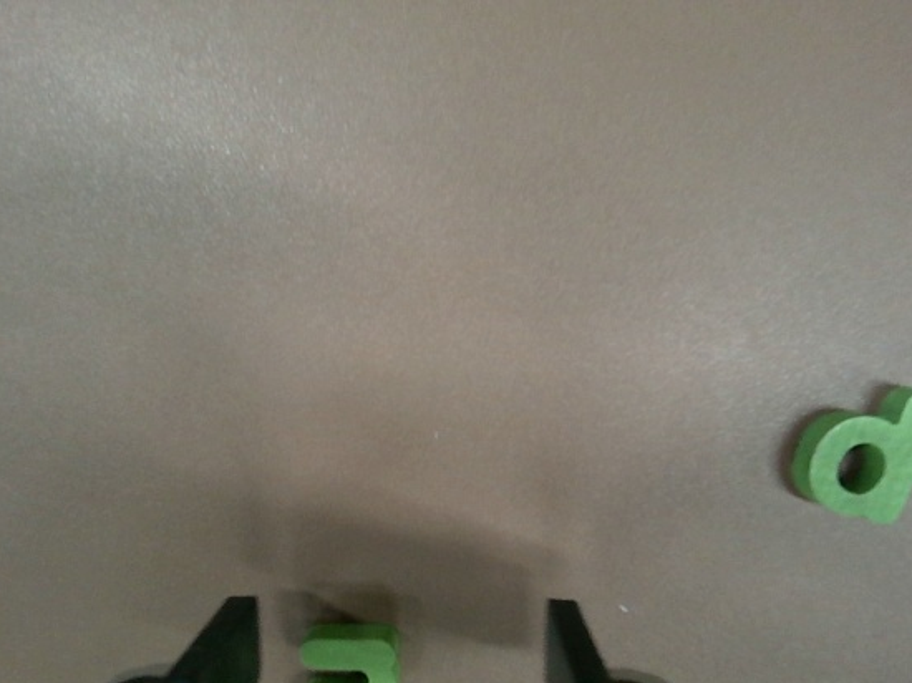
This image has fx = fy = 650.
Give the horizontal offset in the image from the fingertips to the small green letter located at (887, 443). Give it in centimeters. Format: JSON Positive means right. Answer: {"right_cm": 11.3}
